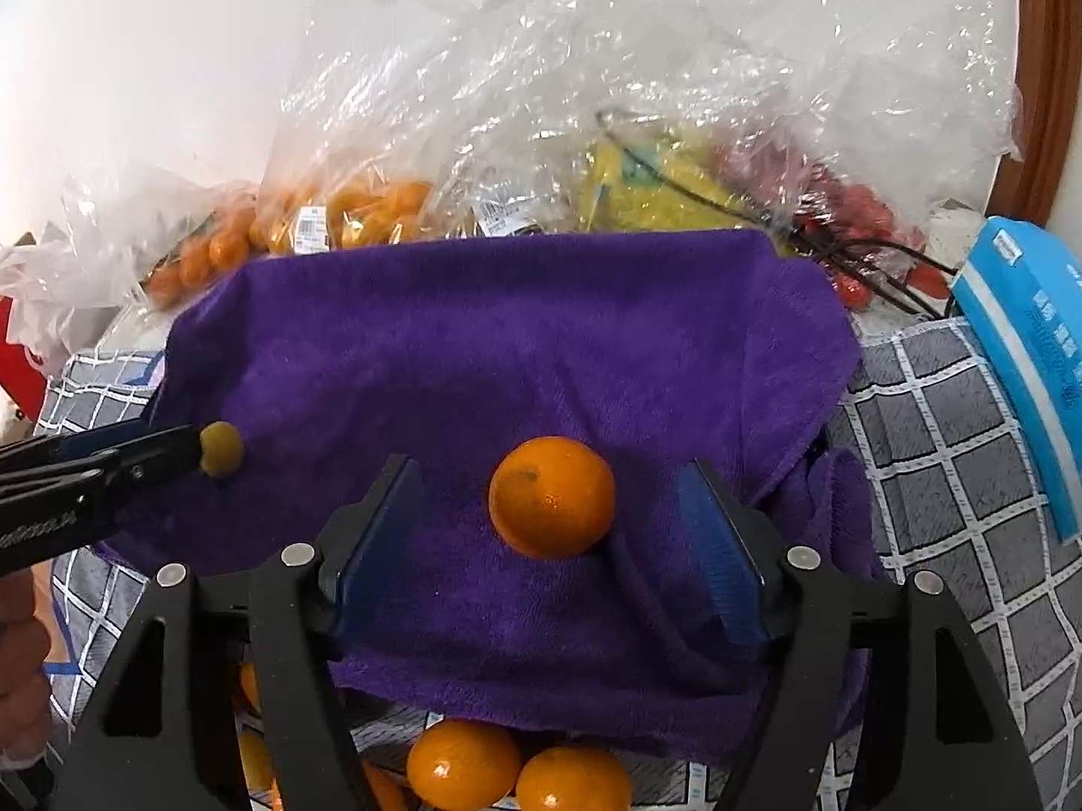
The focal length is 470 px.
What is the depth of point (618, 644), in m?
0.122
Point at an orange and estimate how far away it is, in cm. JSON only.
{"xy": [551, 489], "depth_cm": 13.7}
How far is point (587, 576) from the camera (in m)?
0.141
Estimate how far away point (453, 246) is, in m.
0.241
